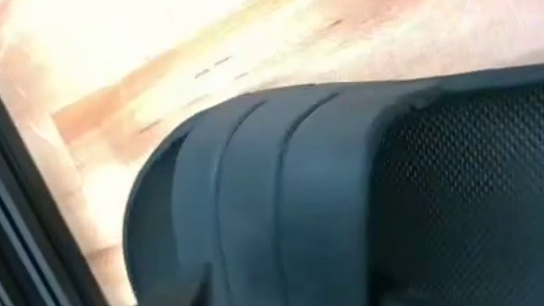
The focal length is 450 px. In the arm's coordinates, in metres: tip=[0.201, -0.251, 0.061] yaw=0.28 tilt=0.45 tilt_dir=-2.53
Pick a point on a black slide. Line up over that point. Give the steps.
Black slide: at (351, 213)
Spot straight below the gripper: (283, 281)
Offset right in the image ≈ 0.014 m
Offset up in the image ≈ 0.023 m
Image right, in the arm's axes = (cos(yaw), sin(yaw)) = (cos(0.28), sin(0.28)) = (0.961, 0.276)
Image up, in the arm's axes = (-sin(yaw), cos(yaw)) = (-0.276, 0.961)
Move = offset right × image right + offset up × image up = 0.014 × (0.961, 0.276) + 0.023 × (-0.276, 0.961) = (0.007, 0.026) m
Goal = tip + move = (0.201, -0.251) + (0.007, 0.026) = (0.208, -0.225) m
Length of the move = √(0.007² + 0.026²) = 0.027 m
Lined up to begin with (within 0.02 m)? 0.027 ≥ 0.02, so no
